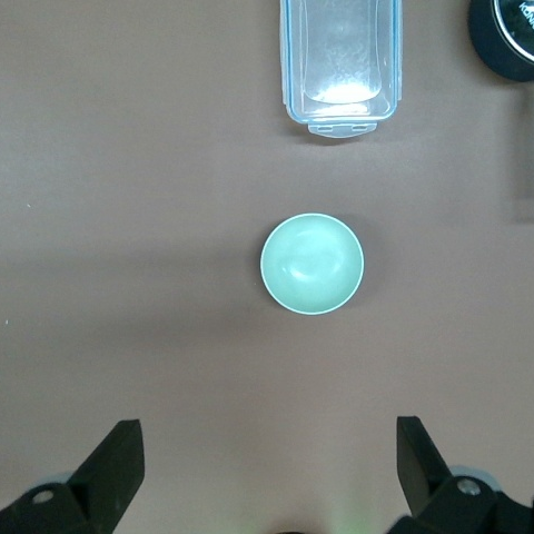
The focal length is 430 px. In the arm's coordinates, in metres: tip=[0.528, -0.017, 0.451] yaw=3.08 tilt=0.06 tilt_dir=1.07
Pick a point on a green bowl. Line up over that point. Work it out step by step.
Green bowl: at (312, 255)
Where the gripper would land: (296, 256)
Gap right in the picture ≈ 0.022 m
Gap up in the picture ≈ 0.001 m
Picture right, in the arm's axes = (cos(yaw), sin(yaw)) = (cos(3.08), sin(3.08)) = (-0.998, 0.062)
Picture up, in the arm's axes = (-sin(yaw), cos(yaw)) = (-0.062, -0.998)
Move = gap right * picture right + gap up * picture up = 0.022 * (-0.998, 0.062) + 0.001 * (-0.062, -0.998) = (-0.022, 0.000) m
New position = tip + move = (0.528, -0.017) + (-0.022, 0.000) = (0.506, -0.017) m
Distance to move = sqrt((-0.022)^2 + 0.000^2) = 0.022 m
Already lined up (within 0.02 m)? 0.022 >= 0.02, so no
